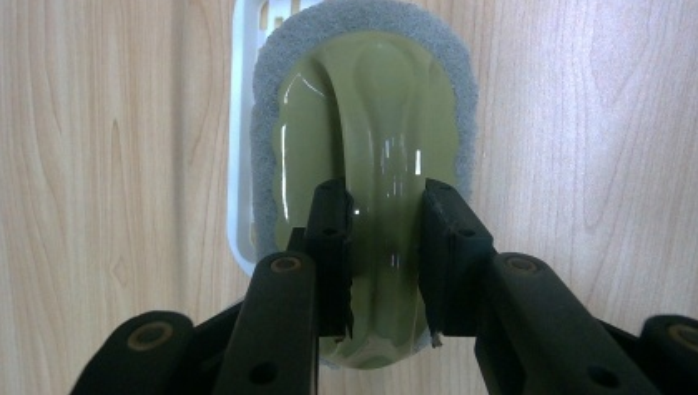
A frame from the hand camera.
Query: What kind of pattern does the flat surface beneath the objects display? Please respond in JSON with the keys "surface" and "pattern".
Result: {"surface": "flat surface beneath the objects", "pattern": "wood grain"}
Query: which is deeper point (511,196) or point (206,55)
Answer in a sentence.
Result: Point (206,55) is the more distant one.
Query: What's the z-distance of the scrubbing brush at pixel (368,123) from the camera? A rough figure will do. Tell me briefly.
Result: Close to 4 in.
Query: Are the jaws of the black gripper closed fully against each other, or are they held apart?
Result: The jaws are held apart, with the green handle between them.
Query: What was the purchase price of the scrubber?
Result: The photo cannot show its price.
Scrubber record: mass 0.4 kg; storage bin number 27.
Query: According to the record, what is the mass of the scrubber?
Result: 0.4 kg
